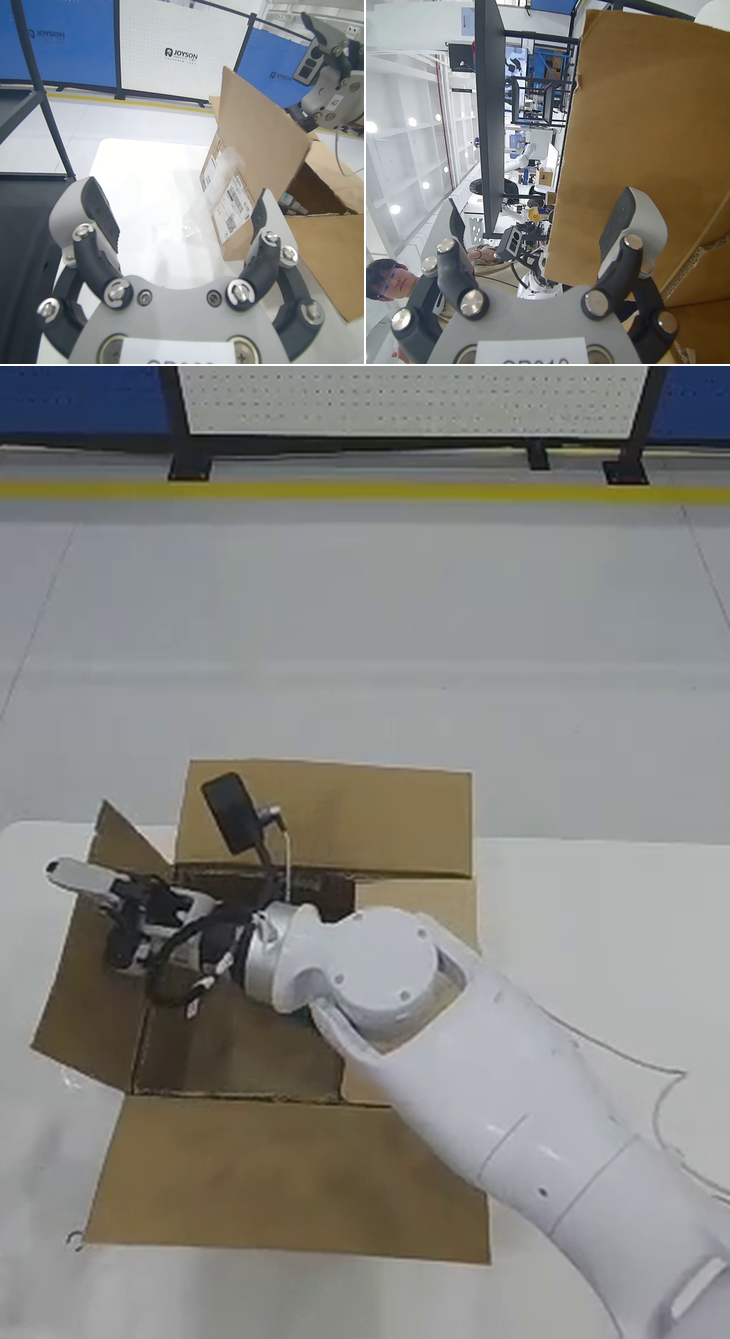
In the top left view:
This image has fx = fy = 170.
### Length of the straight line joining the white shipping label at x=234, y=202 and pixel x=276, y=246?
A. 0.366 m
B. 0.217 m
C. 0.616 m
B

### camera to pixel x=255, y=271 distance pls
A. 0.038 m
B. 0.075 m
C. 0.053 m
B

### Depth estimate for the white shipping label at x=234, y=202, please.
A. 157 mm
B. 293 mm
B

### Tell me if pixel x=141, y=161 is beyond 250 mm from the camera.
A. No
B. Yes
B

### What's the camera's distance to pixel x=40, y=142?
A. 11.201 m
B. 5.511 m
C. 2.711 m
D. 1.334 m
D

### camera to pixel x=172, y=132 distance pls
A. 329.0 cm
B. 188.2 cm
B

